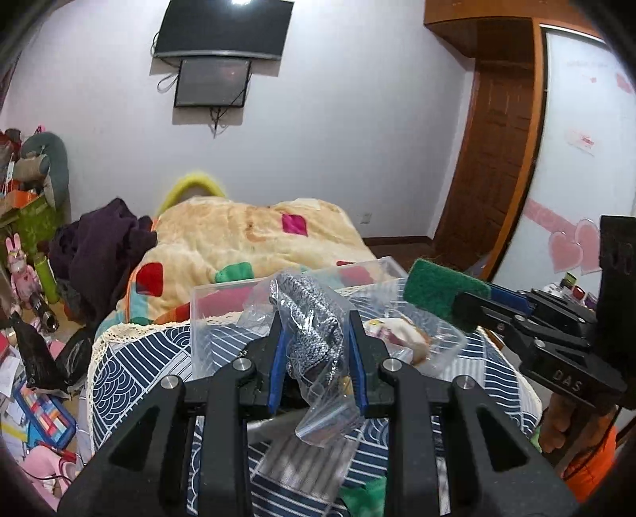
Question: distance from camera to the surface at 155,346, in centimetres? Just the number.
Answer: 24.3

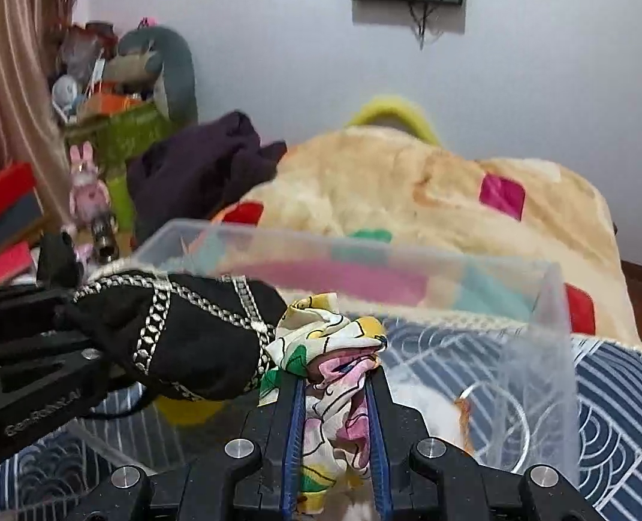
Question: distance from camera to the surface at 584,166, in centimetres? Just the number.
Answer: 116.2

